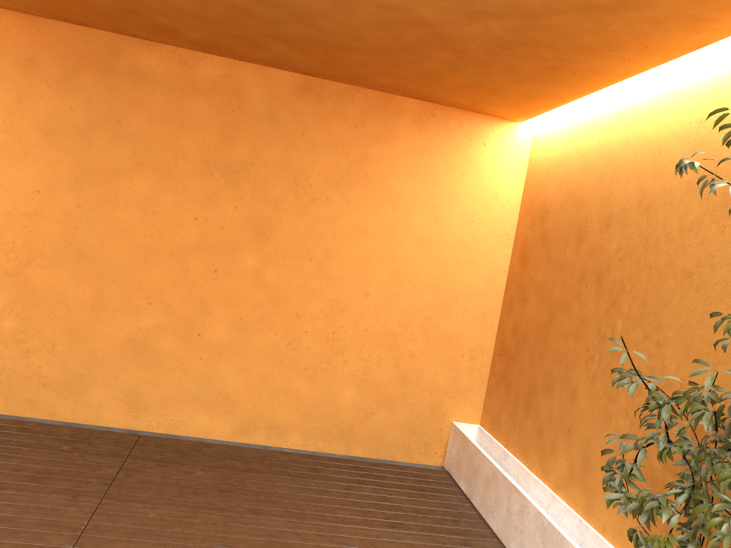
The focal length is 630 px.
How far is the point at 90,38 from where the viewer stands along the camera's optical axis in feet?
15.6

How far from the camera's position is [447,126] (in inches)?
206

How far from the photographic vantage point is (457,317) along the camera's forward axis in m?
5.36

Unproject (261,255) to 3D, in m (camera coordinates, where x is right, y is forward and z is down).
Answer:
(-0.83, 5.07, -0.15)

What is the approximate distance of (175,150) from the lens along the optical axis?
4907 millimetres

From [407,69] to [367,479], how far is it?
3.01 m

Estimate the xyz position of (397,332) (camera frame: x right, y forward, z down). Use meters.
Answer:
(0.27, 5.29, 0.49)

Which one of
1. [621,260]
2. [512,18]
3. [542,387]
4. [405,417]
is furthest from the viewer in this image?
[405,417]

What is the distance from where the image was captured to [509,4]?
9.93ft

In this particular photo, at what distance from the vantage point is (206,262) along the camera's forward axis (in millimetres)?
5000

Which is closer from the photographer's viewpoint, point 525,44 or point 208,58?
point 525,44

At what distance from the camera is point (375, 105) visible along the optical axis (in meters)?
5.13

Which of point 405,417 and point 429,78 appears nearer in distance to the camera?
point 429,78

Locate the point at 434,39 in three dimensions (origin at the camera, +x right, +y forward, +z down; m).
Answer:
(0.40, 3.69, -1.37)

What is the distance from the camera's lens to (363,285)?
5.21m

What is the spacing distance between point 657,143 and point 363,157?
7.52ft

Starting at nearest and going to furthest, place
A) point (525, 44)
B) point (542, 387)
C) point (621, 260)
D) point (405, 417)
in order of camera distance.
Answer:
point (525, 44)
point (621, 260)
point (542, 387)
point (405, 417)

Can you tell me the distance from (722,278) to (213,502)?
3116 millimetres

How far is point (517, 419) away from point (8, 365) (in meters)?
3.88

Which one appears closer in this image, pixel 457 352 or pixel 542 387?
pixel 542 387

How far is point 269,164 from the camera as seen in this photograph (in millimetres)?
5025

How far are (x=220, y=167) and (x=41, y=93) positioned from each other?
55.0 inches

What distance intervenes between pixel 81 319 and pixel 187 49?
2.23 metres
